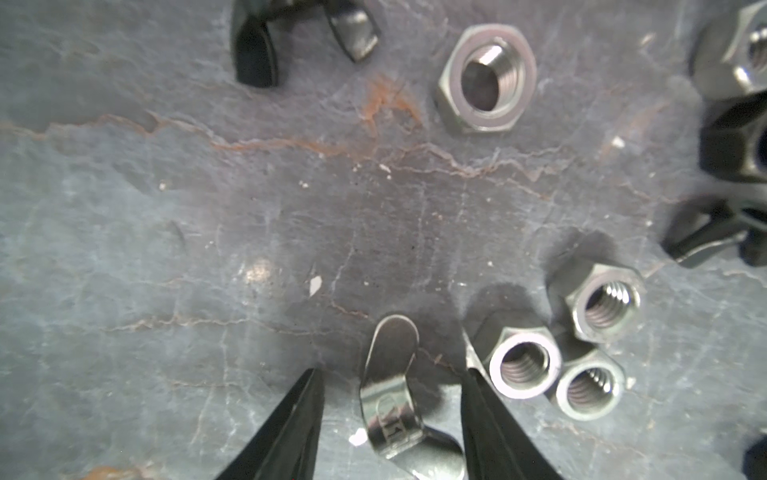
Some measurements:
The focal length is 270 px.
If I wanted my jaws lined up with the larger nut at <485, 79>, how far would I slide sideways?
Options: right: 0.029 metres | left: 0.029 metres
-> right: 0.029 metres
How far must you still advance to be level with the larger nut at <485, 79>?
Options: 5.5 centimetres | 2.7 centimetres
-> 2.7 centimetres
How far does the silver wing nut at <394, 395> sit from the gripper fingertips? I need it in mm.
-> 5 millimetres
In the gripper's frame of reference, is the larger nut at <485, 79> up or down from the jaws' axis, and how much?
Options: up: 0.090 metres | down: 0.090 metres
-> up: 0.090 metres
